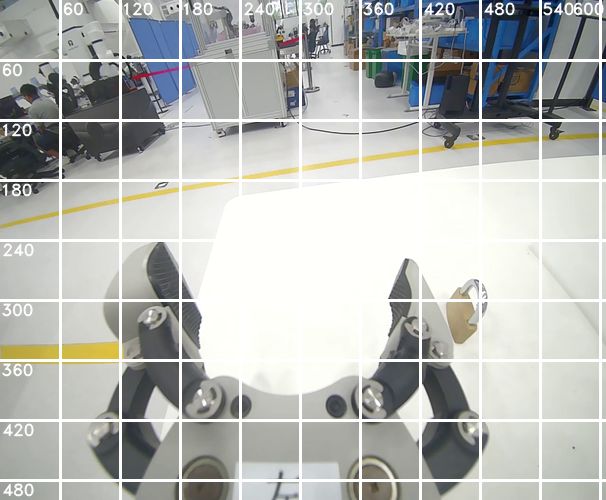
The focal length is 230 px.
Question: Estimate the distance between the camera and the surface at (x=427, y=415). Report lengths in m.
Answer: 0.17

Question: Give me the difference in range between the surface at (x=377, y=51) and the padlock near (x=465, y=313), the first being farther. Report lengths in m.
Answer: 3.38

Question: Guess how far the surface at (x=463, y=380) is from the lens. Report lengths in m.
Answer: 0.19

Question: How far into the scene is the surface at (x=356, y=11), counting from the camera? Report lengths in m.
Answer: 4.98

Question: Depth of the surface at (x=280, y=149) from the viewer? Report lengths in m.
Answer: 2.28

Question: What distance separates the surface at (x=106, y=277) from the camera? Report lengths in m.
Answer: 1.36

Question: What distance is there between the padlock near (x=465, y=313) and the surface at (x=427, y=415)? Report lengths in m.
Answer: 0.10

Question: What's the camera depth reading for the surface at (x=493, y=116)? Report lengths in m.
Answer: 1.86

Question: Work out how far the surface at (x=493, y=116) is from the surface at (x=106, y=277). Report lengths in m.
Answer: 3.27

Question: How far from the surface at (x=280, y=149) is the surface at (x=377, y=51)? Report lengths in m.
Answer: 3.03

